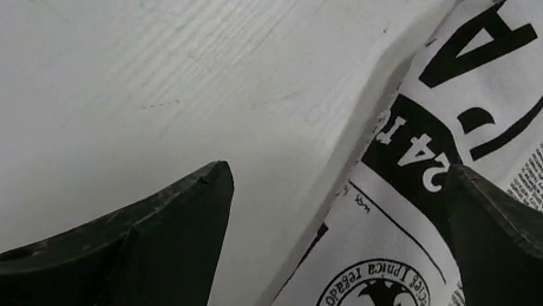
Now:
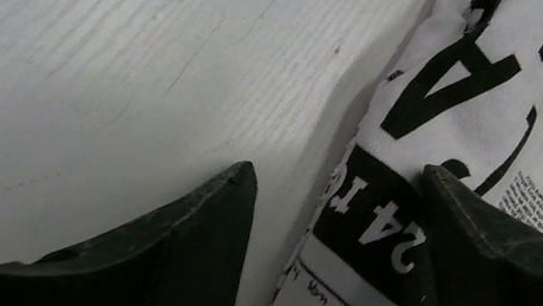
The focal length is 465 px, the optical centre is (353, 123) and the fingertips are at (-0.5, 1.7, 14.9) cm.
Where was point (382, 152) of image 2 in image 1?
[419, 97]
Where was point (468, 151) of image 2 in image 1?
[492, 103]
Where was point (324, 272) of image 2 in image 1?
[368, 188]
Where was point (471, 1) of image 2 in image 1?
out of view
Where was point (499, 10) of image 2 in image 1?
out of view
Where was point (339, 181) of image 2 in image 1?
[384, 122]
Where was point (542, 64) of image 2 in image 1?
out of view
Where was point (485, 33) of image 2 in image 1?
[505, 5]
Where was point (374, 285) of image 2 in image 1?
[408, 198]
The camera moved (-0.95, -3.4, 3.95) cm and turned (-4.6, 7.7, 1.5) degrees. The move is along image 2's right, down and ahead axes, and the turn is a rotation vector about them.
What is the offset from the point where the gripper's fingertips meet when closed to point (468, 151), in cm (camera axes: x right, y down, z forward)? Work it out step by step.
In image 1: (492, 103)
Lens distortion: small
Corrected for the turn = (492, 103) rotated by (4.6, -7.7, -1.5) degrees = (426, 64)
Disparity in y = 64 - 151 = -87 px
Pixels from centre = 64 - 123 = -59 px
Depth = (focal length * move down - pixels from centre * move ahead) / disparity = (465 * (-3.4) - (-59) * 3.95) / (-87) = (-1581 - (-233.05)) / (-87) = -1347.95 / (-87) = 15.5 cm
Right of the camera = (x - centre x) * depth / focal length = (468 - 353) * 15.5 / 465 = 3.8 cm
Down from the camera = (y - centre y) * depth / focal length = (151 - 123) * 15.5 / 465 = 0.9 cm
From the fingertips = (right, down, depth) - fingertips = (3.8, 0.9, 15.5) - (-0.5, 1.7, 14.9) = (4.3, -0.8, 0.6) cm
Would closing now pinch that exact spot? maybe
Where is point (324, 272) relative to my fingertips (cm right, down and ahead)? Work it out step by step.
In image 1: (368, 188)
Lens distortion: small
Corrected for the turn = (368, 188) rotated by (4.6, -7.7, -1.5) degrees = (307, 151)
Disparity in y = 151 - 272 = -121 px
Pixels from centre = 151 - 123 = 28 px
Depth = (focal length * move down - pixels from centre * move ahead) / disparity = (465 * (-3.4) - 28 * 3.95) / (-121) = (-1581 - 110.6) / (-121) = -1691.6 / (-121) = 14.0 cm
Right of the camera = (x - centre x) * depth / focal length = (324 - 353) * 14.0 / 465 = -0.9 cm
Down from the camera = (y - centre y) * depth / focal length = (272 - 123) * 14.0 / 465 = 4.5 cm
From the fingertips = (right, down, depth) - fingertips = (-0.9, 4.5, 14.0) - (-0.5, 1.7, 14.9) = (-0.4, 2.8, -0.9) cm
Would closing now pinch that exact spot? maybe
